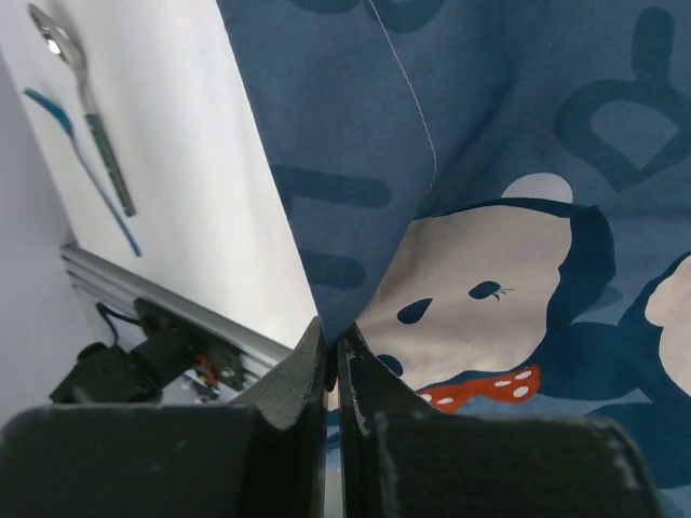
Prompt: Determine whether pixel (533,76) or pixel (228,138) is closer to the camera.
A) pixel (228,138) B) pixel (533,76)
Response: B) pixel (533,76)

Prompt: Determine whether pixel (572,57) or pixel (400,487) is closer to the camera.
A) pixel (572,57) B) pixel (400,487)
Response: B) pixel (400,487)

Prompt: Determine whether pixel (46,64) or pixel (54,452) is closer to the camera.
A) pixel (46,64) B) pixel (54,452)
Response: B) pixel (54,452)

Prompt: What distance separates pixel (625,29) from the camera?
A) 68 millimeters B) 43 millimeters C) 108 millimeters D) 170 millimeters
Response: D) 170 millimeters

